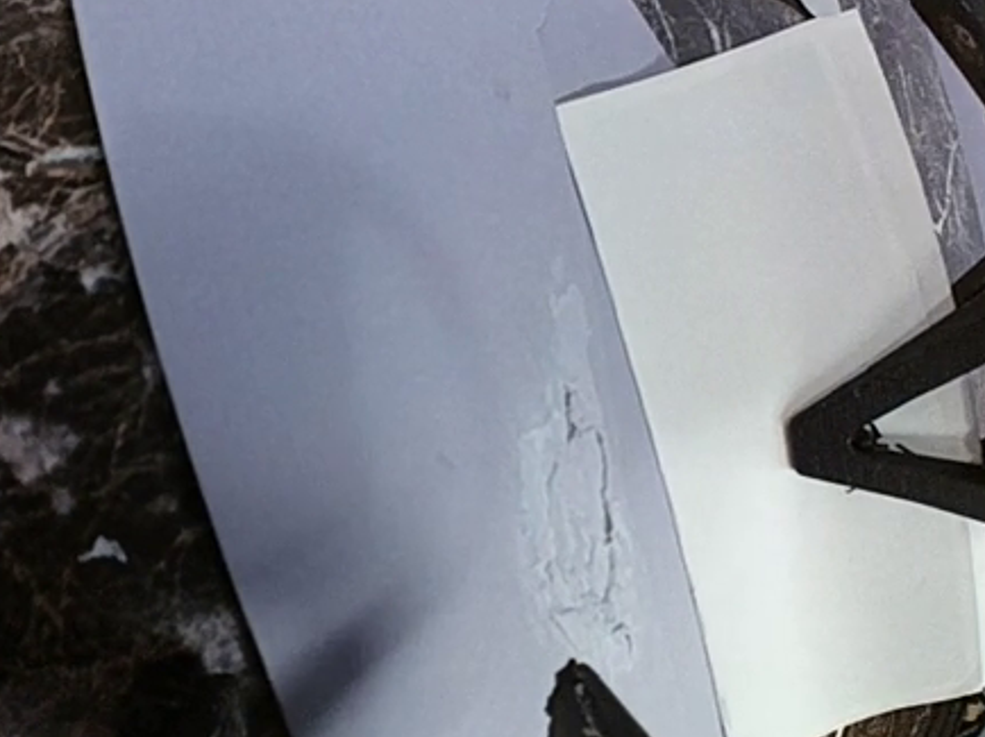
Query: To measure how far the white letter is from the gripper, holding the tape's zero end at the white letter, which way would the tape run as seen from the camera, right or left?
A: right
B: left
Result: B
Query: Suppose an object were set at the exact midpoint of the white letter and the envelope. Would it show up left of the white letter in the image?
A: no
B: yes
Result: B
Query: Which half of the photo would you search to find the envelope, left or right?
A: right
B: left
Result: B
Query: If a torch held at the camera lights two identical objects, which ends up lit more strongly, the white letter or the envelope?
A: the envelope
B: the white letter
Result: A
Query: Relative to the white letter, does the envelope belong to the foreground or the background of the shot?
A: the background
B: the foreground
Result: B
